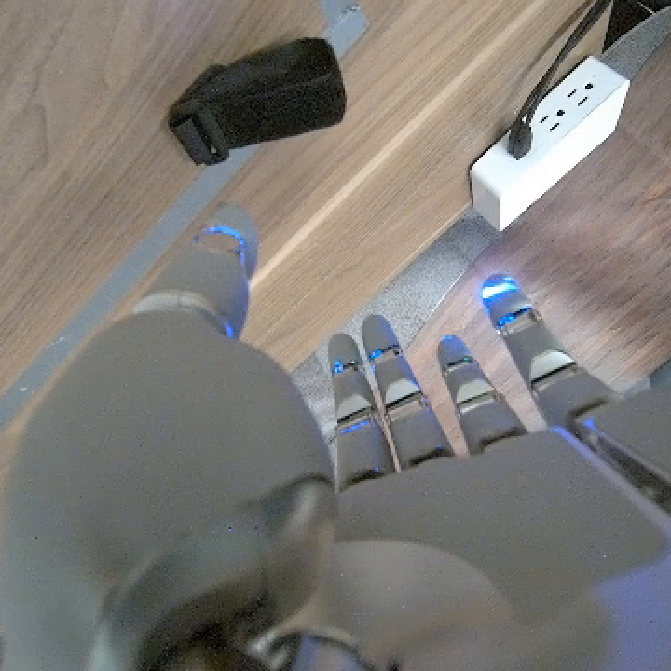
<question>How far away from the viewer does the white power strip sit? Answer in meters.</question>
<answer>approximately 0.377 m</answer>
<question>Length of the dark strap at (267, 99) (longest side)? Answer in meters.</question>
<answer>approximately 0.088 m</answer>
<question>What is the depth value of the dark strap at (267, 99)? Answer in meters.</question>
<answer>approximately 0.201 m</answer>
